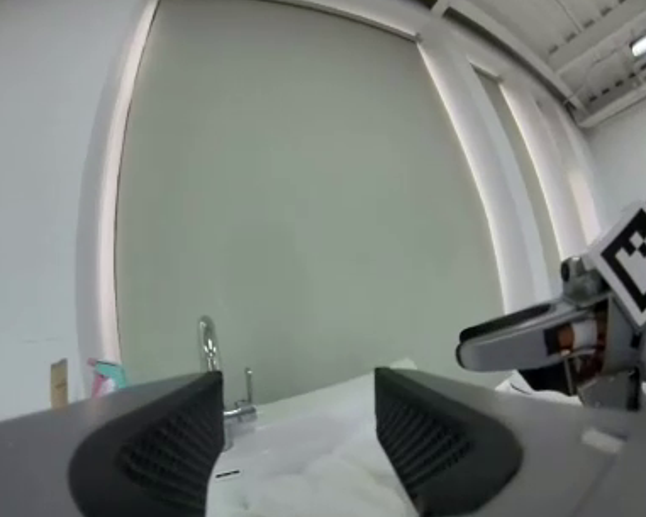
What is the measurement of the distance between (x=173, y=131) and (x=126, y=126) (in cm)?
16.9

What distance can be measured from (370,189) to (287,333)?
61.2 cm

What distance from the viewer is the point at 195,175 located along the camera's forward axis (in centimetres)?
71.0

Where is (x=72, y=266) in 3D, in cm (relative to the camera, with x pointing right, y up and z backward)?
(-53.5, -2.4, -40.0)

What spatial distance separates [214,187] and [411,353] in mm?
877

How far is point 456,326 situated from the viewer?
99.6 centimetres

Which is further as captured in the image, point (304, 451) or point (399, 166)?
point (399, 166)

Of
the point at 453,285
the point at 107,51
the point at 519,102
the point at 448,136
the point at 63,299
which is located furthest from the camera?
the point at 519,102

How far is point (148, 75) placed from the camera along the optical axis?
0.698 meters

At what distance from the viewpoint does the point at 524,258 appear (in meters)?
1.080

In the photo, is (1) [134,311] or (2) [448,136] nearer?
(1) [134,311]

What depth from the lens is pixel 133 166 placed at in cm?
63.4

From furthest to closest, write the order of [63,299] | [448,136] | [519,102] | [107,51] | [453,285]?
[519,102] → [448,136] → [453,285] → [107,51] → [63,299]

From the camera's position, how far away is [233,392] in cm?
63.1

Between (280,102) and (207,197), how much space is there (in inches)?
19.63

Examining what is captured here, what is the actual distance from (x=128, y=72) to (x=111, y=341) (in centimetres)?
89.5

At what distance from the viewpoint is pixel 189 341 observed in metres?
0.615

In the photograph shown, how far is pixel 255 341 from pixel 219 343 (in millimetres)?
100

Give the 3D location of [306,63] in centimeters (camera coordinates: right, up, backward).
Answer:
(-6.2, 89.5, -98.9)

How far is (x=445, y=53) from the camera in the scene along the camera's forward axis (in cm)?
124.5

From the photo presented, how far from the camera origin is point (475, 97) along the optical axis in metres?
1.188

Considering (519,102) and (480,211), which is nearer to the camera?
(480,211)

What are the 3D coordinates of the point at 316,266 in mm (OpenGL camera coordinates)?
(-21, -27, -808)
